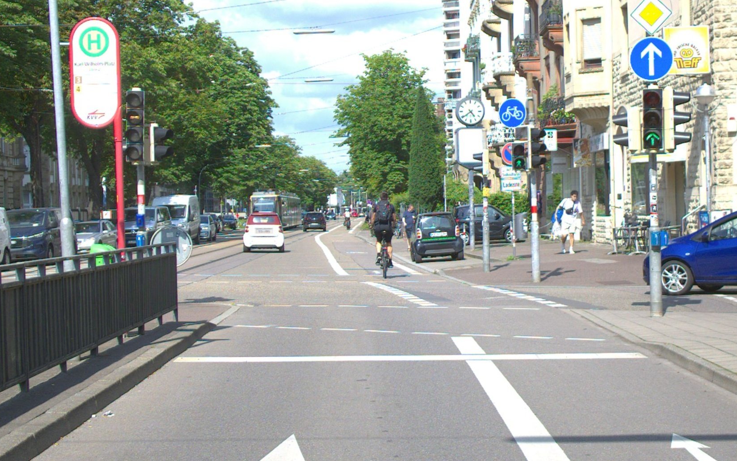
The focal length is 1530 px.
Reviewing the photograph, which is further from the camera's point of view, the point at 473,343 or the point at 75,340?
the point at 473,343

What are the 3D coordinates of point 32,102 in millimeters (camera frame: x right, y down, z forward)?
(-13310, -5034, 60563)

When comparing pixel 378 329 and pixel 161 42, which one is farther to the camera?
pixel 161 42

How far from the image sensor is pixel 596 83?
47581 mm

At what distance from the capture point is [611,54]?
156 ft

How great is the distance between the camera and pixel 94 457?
921cm

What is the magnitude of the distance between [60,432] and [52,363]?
2.21m

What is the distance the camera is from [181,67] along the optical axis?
74226 mm

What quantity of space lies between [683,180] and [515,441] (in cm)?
2981

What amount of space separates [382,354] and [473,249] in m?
31.5

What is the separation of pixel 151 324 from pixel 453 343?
3.36 m

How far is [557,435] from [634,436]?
1.67ft

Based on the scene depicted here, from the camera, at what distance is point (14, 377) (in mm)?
10667

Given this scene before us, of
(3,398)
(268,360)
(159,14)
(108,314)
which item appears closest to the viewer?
(3,398)

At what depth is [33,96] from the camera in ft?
194

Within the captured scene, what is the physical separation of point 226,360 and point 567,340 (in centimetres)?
445

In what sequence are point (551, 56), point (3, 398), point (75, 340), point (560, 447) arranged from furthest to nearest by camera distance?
point (551, 56), point (75, 340), point (3, 398), point (560, 447)

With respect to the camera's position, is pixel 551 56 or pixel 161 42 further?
pixel 161 42

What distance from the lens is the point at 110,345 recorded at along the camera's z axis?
14425 mm

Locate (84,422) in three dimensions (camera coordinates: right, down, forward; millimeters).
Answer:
(-1942, 1307, 10477)

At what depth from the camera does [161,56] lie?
7303 cm

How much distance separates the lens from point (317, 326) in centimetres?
1962

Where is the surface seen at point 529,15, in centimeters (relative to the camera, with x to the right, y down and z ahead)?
(784, -1043, 7450)
